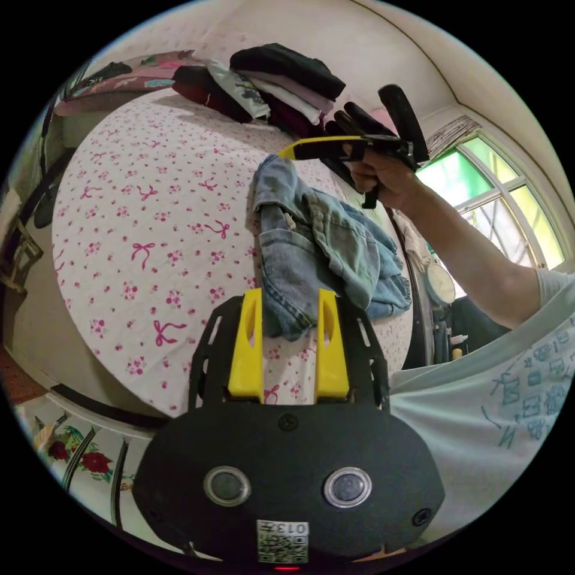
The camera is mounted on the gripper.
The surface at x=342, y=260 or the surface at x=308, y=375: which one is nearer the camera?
surface at x=308, y=375
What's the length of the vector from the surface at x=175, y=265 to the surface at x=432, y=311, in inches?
55.9
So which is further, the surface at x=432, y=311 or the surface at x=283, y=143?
surface at x=432, y=311
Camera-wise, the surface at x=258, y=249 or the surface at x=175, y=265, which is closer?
surface at x=175, y=265
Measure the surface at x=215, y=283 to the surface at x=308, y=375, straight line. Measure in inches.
7.1
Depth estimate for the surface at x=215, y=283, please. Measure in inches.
7.3
